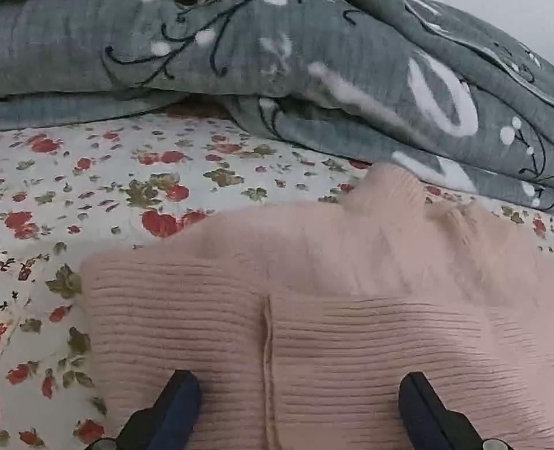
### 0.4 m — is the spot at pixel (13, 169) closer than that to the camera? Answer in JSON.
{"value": true}

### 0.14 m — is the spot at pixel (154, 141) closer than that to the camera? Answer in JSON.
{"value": false}

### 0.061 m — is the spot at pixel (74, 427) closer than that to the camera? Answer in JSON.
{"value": false}

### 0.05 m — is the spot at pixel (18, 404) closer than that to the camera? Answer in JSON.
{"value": false}

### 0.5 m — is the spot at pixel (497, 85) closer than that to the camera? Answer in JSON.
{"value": true}

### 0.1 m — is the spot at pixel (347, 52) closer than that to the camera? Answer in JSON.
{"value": false}

